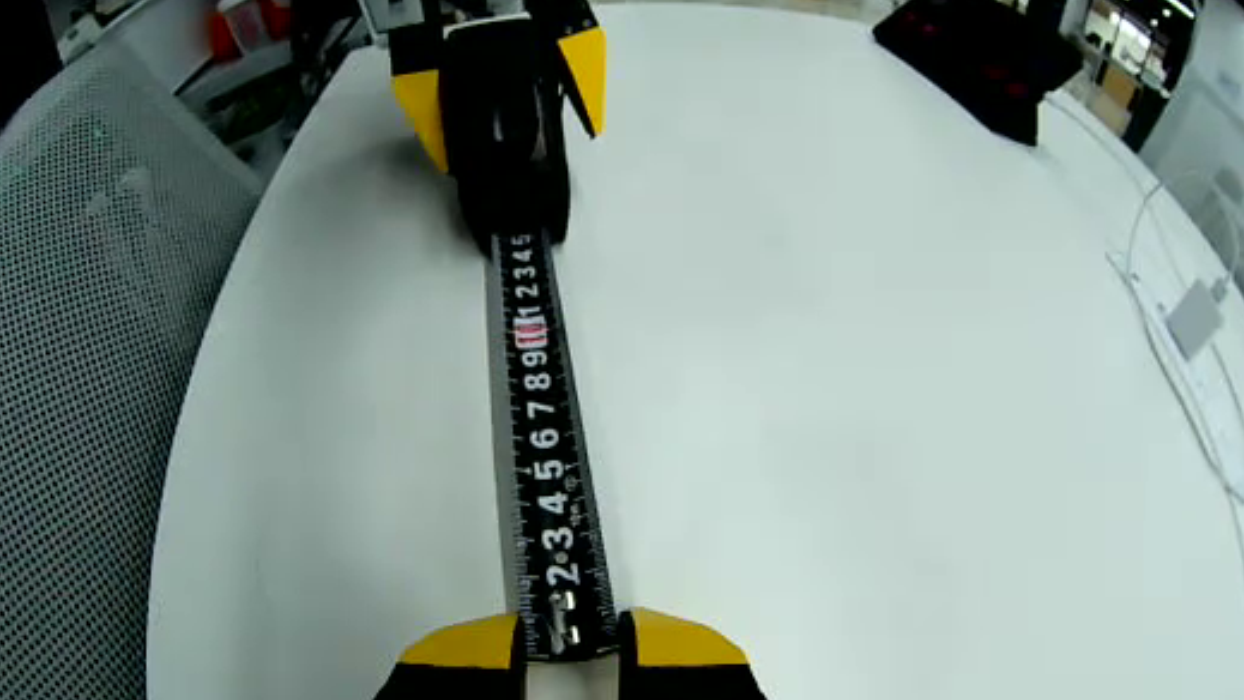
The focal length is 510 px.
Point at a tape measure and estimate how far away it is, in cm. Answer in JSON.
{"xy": [564, 605], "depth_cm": 11.6}
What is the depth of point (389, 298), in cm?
19.8
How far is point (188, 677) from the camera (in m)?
0.109
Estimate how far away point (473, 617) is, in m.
0.127
